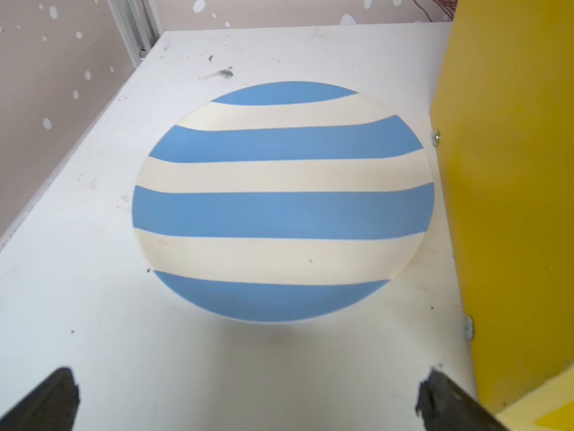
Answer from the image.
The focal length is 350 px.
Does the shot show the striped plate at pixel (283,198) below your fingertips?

No.

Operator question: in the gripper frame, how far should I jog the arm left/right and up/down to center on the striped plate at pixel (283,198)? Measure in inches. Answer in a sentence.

The sideways and vertical offset from the gripper's axis to the striped plate at pixel (283,198) is 0.8 inches right and 1.0 inches down.

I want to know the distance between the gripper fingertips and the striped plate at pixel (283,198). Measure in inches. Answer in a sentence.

The fingertips are 5.9 inches from the striped plate at pixel (283,198).

